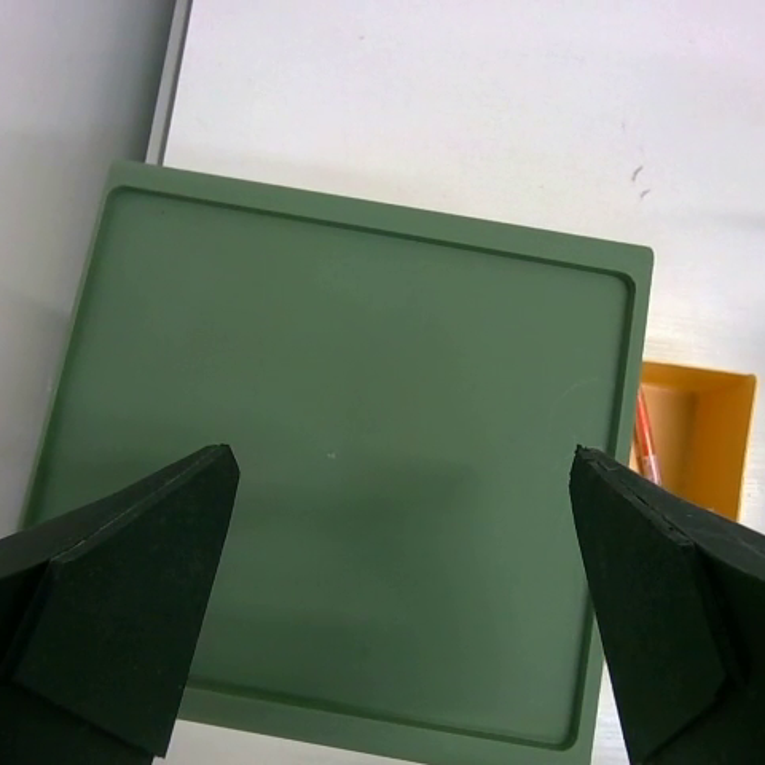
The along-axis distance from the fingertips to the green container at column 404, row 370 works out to 61 mm.
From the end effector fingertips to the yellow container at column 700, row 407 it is 345 mm.
